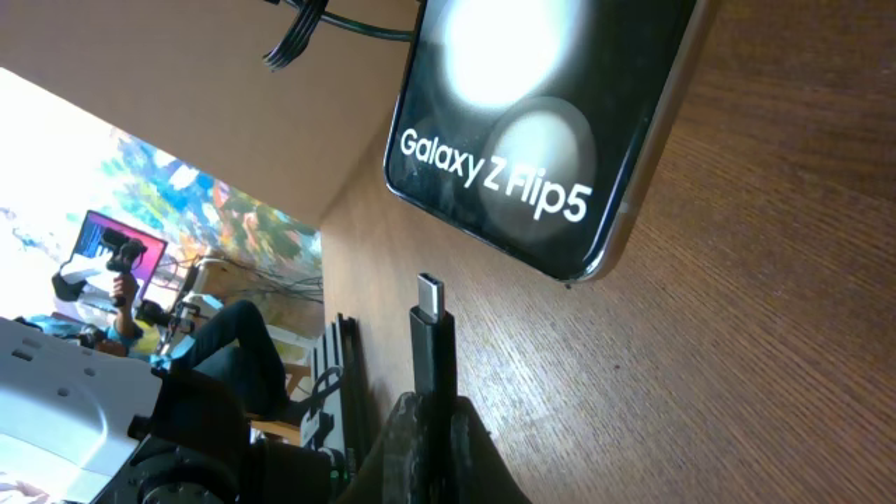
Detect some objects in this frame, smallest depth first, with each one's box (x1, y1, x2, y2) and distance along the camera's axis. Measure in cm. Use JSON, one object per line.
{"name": "black smartphone", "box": [385, 0, 715, 281], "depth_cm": 8.8}
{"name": "colorful painting", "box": [0, 69, 321, 318], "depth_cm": 173.4}
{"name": "computer monitor", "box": [63, 210, 167, 300], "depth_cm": 193.7}

